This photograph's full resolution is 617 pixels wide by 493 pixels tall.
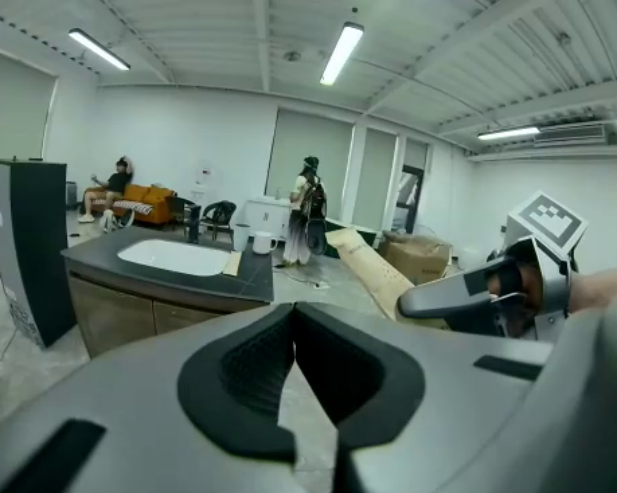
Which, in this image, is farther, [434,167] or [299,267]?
[434,167]

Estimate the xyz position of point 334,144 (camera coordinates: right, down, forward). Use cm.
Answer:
(54.0, -199.6, 366.4)

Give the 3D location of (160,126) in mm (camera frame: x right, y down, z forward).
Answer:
(-2768, -2159, 2768)

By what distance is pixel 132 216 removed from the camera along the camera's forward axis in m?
2.358

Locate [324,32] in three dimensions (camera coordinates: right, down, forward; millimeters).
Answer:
(256, -2372, 1523)

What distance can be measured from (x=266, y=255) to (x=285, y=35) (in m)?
2.597

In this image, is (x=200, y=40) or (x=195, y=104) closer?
(x=200, y=40)

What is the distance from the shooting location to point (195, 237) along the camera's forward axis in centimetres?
92.7

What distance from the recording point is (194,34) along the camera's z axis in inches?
56.79

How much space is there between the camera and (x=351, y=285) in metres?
2.575

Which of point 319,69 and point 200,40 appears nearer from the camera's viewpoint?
point 200,40

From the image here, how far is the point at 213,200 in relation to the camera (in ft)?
10.979

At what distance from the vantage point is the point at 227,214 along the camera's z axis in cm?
285.3

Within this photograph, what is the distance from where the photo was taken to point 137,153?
2.800 metres

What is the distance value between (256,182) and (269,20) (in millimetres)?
2565

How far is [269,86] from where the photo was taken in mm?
2757

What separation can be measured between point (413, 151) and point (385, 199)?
1.295 meters

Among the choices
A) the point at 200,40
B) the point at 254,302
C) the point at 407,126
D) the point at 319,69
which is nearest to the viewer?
the point at 254,302

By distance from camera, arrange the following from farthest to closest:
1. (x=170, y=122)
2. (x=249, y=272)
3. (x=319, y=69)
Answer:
1. (x=170, y=122)
2. (x=319, y=69)
3. (x=249, y=272)

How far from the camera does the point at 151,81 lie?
7.629 feet

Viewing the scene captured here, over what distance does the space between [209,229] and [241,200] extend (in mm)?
822

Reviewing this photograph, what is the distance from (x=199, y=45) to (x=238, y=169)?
7.079ft

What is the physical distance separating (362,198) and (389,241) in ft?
3.539
